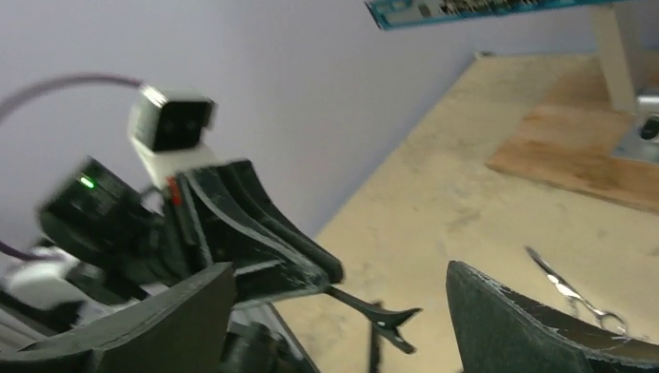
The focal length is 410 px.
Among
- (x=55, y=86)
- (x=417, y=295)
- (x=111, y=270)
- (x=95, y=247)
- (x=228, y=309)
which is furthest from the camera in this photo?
(x=55, y=86)

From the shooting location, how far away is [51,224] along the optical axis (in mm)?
299

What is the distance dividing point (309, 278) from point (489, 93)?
689 mm

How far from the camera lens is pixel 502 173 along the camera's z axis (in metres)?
0.644

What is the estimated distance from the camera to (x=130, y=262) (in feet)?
1.092

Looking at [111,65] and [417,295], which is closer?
[417,295]

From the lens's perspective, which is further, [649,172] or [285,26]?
[285,26]

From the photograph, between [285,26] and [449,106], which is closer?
[285,26]

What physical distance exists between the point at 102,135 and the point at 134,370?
2.261ft

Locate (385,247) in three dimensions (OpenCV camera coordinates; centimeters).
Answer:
(9.6, 10.5, 70.1)

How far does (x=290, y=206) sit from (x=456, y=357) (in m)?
0.462

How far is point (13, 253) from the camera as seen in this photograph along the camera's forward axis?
651 millimetres

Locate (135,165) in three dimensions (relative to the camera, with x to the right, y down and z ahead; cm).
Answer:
(-32.4, -3.5, 70.3)

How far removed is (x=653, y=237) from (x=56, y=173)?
2.677 ft

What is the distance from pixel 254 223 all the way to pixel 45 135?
537 millimetres

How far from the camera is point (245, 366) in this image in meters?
0.518

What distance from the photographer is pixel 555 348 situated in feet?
0.230

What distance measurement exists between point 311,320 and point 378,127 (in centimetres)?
43.1

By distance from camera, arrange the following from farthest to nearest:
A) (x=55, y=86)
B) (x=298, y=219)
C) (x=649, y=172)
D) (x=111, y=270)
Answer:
(x=298, y=219)
(x=55, y=86)
(x=649, y=172)
(x=111, y=270)

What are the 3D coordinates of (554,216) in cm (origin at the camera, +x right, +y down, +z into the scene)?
(29.8, 4.0, 53.2)

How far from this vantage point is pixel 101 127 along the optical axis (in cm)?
67.0

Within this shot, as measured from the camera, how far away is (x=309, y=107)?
823 mm

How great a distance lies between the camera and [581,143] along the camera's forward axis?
0.568 meters
